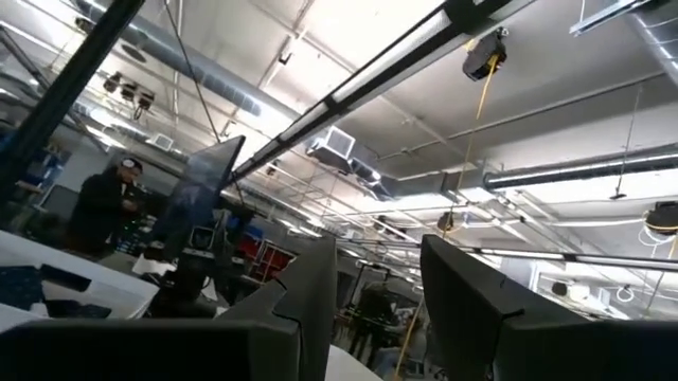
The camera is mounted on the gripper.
- Give me the range from the camera to the surface at column 439, row 158.
a) 8.3 m
b) 4.0 m
- b)
- How far is the surface at column 311, row 94 to the surface at column 439, row 158?
a) 2.7 m
b) 1.6 m
- b)
- Guess how far the surface at column 311, row 94 is from the lens.
a) 3.7 m
b) 7.4 m
c) 1.9 m
- a)
- What's the distance to the surface at column 584, row 132 from the camera position?
a) 1.3 m
b) 0.6 m
c) 2.7 m
d) 5.6 m
- c)
